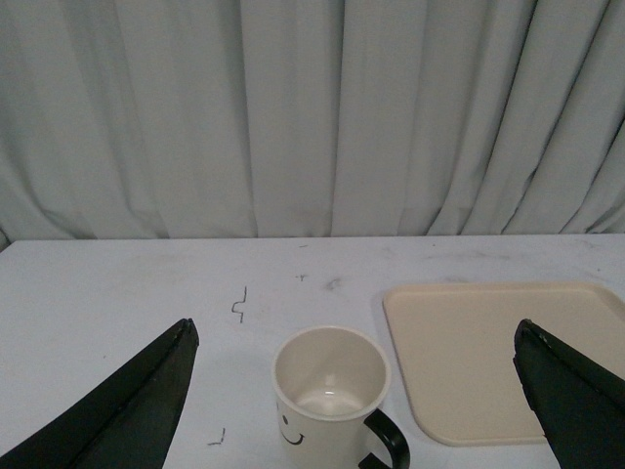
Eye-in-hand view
Seen from the camera, of pixel (210, 141) and pixel (502, 452) the further one is pixel (210, 141).
Seen from the camera, of pixel (338, 21) and pixel (275, 286) the further one is pixel (275, 286).
Seen from the camera, of pixel (355, 103) and pixel (181, 450) the further one is pixel (355, 103).
Seen from the camera, pixel (310, 345) lies at a depth of 0.348m.
Between pixel (275, 286) and pixel (210, 141), the distance is 0.215m.
